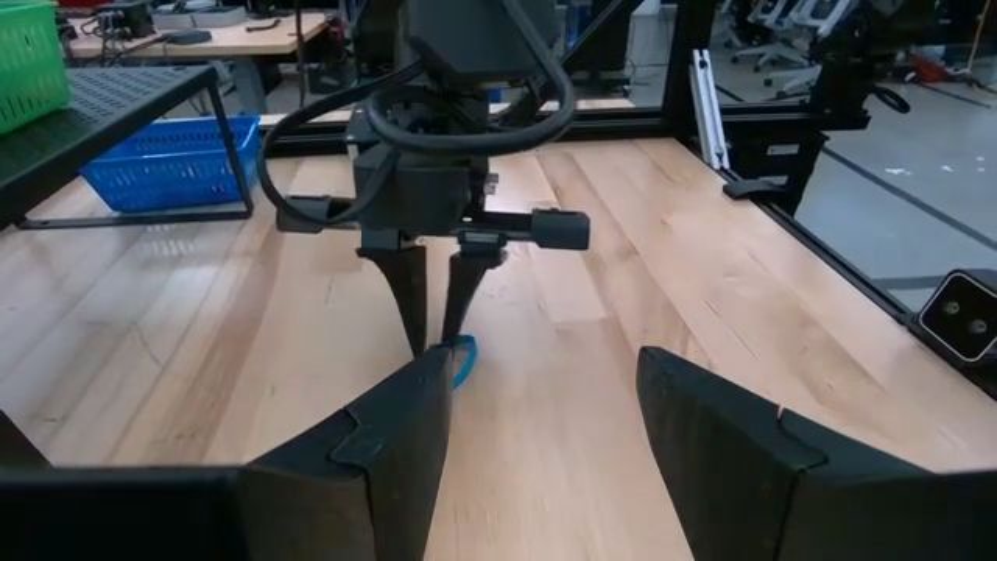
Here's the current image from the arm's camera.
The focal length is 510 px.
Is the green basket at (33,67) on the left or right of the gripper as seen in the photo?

left

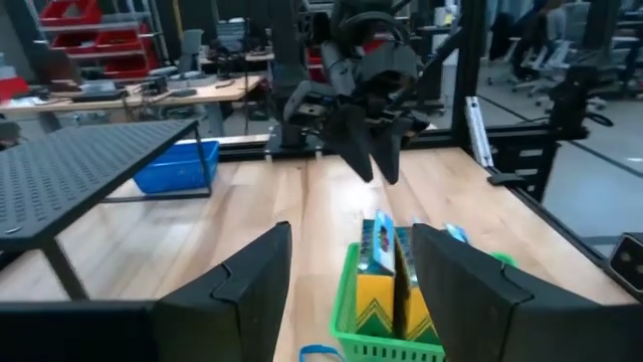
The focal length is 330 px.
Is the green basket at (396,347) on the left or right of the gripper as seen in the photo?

right

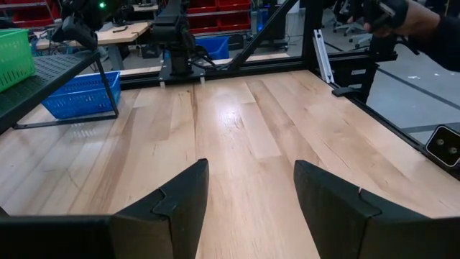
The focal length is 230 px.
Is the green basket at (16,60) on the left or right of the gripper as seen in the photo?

left

